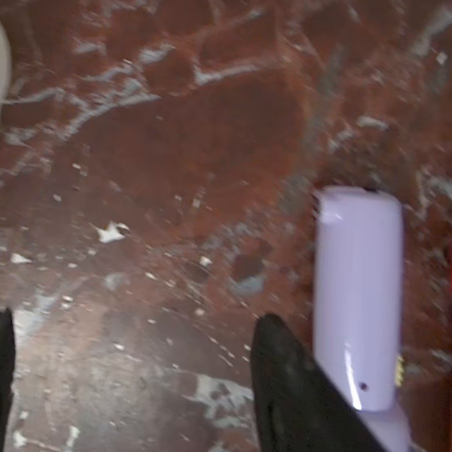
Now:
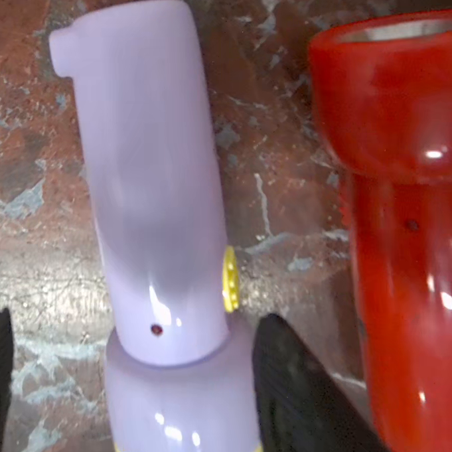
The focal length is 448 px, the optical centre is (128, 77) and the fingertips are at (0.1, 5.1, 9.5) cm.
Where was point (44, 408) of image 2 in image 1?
[225, 432]
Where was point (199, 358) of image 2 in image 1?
[378, 410]
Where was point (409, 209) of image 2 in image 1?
out of view
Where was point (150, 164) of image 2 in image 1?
[369, 290]
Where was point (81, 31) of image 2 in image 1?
[340, 201]
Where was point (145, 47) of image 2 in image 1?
[377, 222]
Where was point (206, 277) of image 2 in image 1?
[386, 364]
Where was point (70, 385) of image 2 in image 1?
[247, 419]
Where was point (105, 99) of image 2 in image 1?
[352, 246]
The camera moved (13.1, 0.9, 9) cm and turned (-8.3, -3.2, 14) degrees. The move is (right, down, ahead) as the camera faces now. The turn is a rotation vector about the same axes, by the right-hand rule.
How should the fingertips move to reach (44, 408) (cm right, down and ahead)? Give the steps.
Same point in image 1: (225, 432)
Lens distortion: small
With the camera's turn undone = (225, 432) rotated by (8.3, 3.2, -14) degrees = (311, 309)
Disparity in x = 311 - 44 = 267 px
Pixels from centre = 311 - 128 = 183 px
Depth = (focal length * move right - pixels from centre * move ahead) / disparity = (448 * 13.1 - 183 * 9) / 267 = (5868.8 - 1647) / 267 = 4221.8 / 267 = 15.8 cm
Right of the camera ≈ -3.0 cm
Down from the camera ≈ 10.9 cm
From the fingertips = (right, down, depth) - fingertips = (-3.0, 10.9, 15.8) - (0.1, 5.1, 9.5) = (-3.1, 5.8, 6.3) cm
Between the fingers? no
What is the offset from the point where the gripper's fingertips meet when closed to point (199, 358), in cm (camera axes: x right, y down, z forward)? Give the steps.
Same point in image 1: (378, 410)
Lens distortion: small
With the camera's turn undone = (378, 410) rotated by (8.3, 3.2, -14) degrees = (453, 261)
Disparity in x = 453 - 199 = 254 px
Pixels from centre = 453 - 128 = 325 px
Depth = (focal length * move right - pixels from centre * move ahead) / disparity = (448 * 13.1 - 325 * 9) / 254 = (5868.8 - 2925) / 254 = 2943.8 / 254 = 11.6 cm
Right of the camera ≈ 1.8 cm
Down from the camera ≈ 6.8 cm
From the fingertips = (right, down, depth) - fingertips = (1.8, 6.8, 11.6) - (0.1, 5.1, 9.5) = (1.7, 1.7, 2.1) cm
Between the fingers? no
